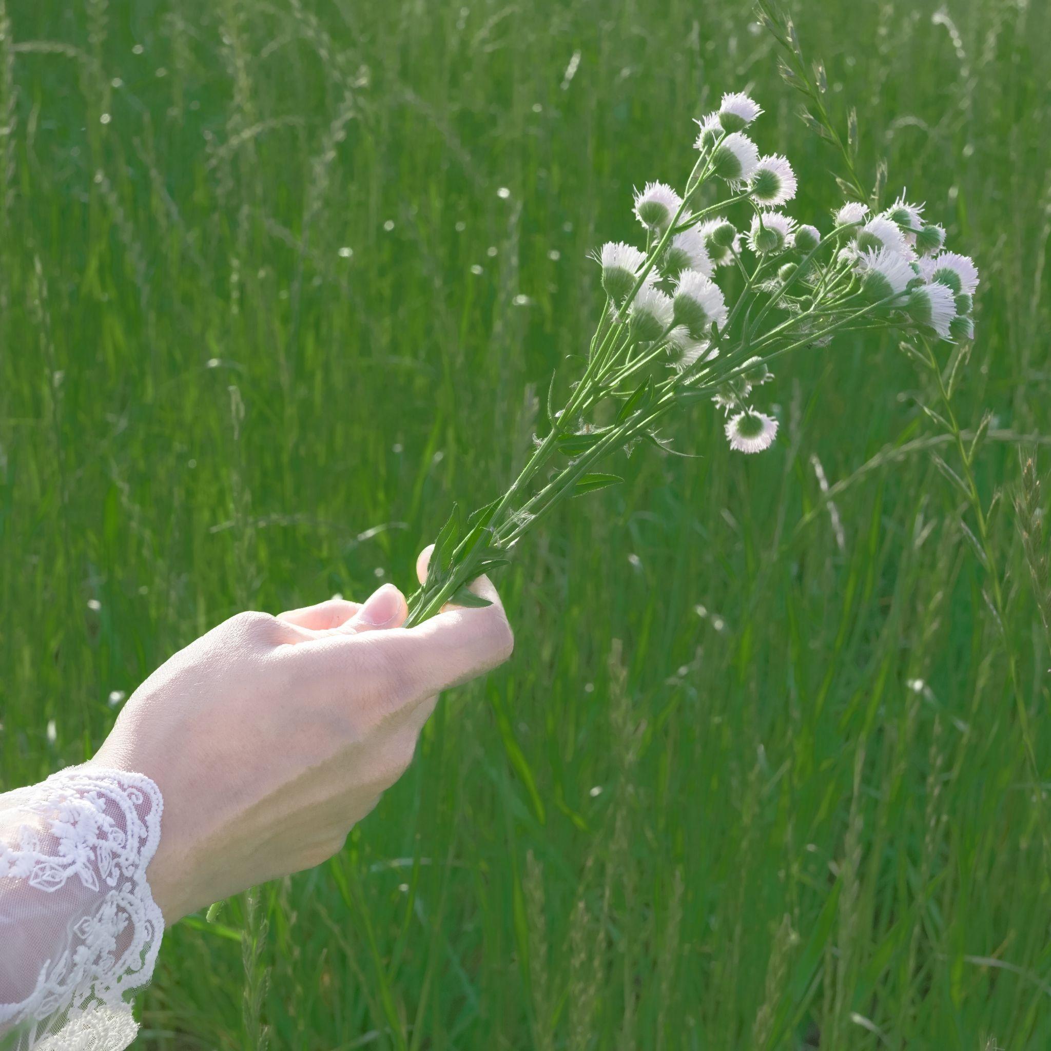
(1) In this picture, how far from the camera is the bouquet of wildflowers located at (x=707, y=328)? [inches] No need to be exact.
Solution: Somewhere near 22 in.
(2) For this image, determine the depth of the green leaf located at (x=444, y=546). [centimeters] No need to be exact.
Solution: It's about 57 cm away.
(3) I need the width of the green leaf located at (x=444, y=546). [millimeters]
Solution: 6 mm, roughly.
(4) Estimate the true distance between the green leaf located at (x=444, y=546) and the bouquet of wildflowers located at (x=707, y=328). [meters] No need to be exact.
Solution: That's roughly 0.11 m.
